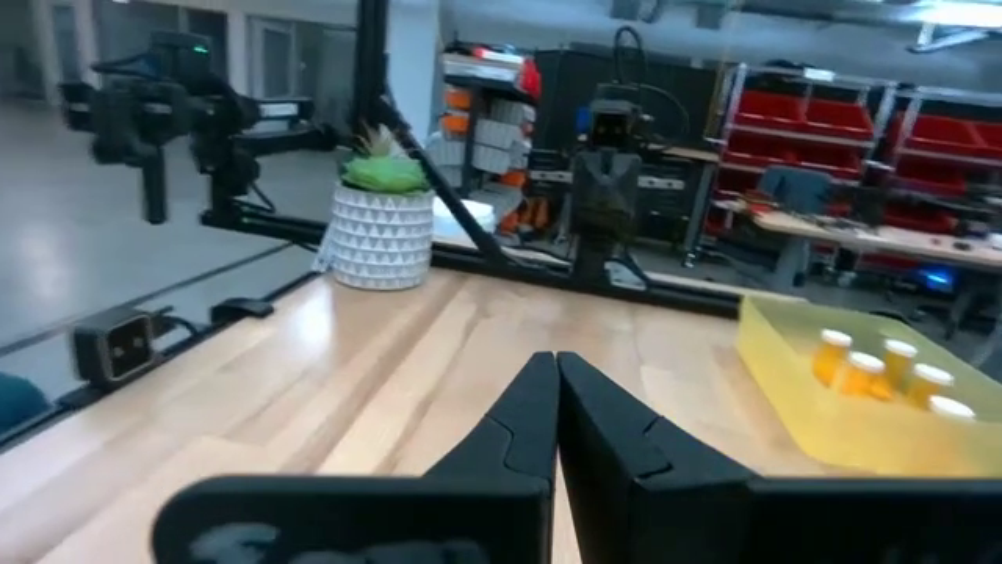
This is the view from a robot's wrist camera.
In this image, is the plant pot near (x=373, y=253) narrower than 220 mm?
Yep.
depth from camera for the plant pot near (x=373, y=253)
Answer in mm.
The depth is 632 mm.
I want to know how far the bottle near (x=836, y=342) is from the camera. Answer in mm.
Around 526 mm.
